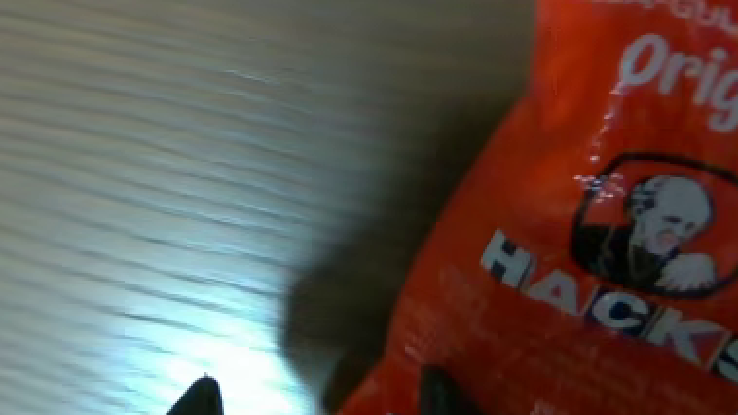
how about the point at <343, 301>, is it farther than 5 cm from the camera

yes

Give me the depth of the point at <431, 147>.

The point at <431, 147> sits about 10.7 cm away.

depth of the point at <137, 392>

Somewhere near 11.5 cm.

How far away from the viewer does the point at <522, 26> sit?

Maybe 10.4 cm.

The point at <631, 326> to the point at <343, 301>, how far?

The distance is about 4.7 cm.

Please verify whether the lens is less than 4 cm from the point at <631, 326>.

no

